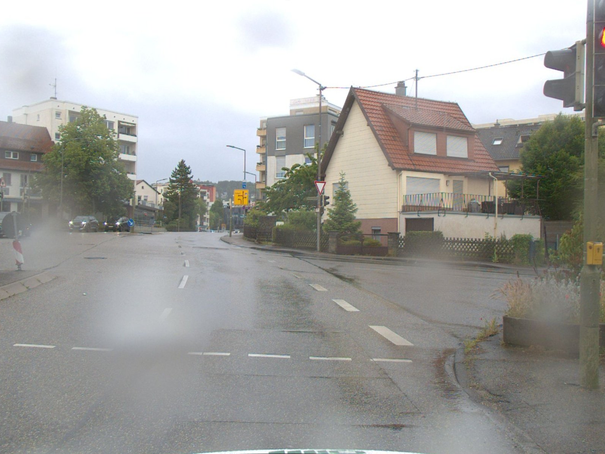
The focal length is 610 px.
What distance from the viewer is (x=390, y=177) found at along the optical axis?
3341 centimetres

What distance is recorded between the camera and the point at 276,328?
891 centimetres

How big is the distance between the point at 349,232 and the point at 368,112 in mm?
6982

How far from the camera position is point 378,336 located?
28.1 feet

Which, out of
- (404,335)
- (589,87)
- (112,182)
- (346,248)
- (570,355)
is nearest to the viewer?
(589,87)

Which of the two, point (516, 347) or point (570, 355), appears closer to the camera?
point (570, 355)

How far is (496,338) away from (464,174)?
92.3ft

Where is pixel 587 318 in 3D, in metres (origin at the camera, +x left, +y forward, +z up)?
(-3.16, 6.86, -0.96)

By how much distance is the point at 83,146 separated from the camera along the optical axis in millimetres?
72854

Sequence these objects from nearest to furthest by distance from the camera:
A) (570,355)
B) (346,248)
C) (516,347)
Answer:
(570,355)
(516,347)
(346,248)

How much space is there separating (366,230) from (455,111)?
1024cm

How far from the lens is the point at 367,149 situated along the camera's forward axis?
35.3 meters

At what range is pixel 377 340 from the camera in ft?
27.1

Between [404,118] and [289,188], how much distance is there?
11.2 meters

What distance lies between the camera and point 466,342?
8.11 meters

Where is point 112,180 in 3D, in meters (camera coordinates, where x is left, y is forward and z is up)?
(22.81, 72.48, 5.34)

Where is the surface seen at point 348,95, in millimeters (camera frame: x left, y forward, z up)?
(-2725, 36183, 7420)

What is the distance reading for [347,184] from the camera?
3699 cm

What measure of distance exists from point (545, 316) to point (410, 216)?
25263mm

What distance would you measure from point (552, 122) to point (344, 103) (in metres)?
14.9

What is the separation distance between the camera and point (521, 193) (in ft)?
135
